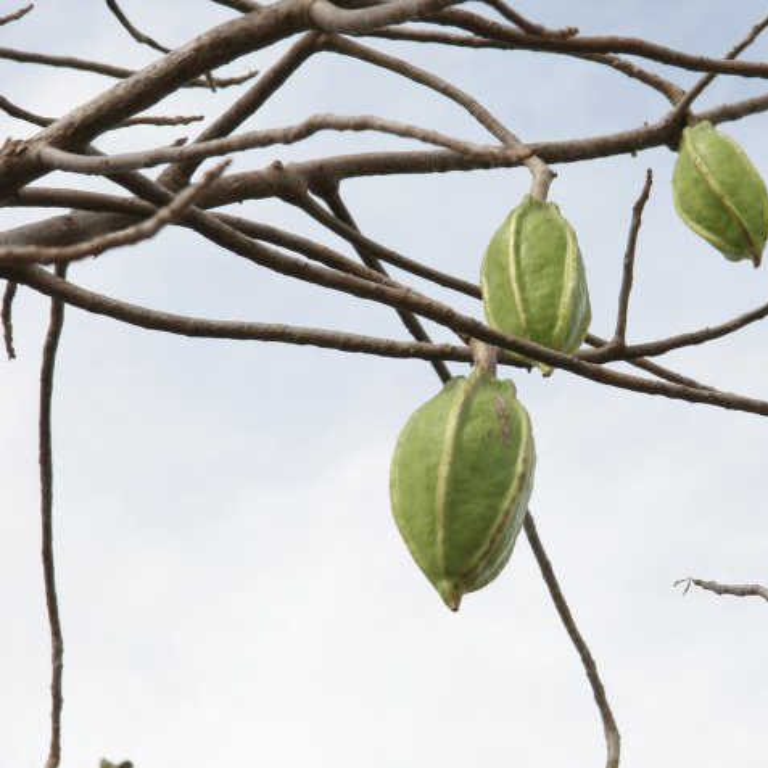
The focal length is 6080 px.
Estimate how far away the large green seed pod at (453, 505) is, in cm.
366.0
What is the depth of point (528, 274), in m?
3.738
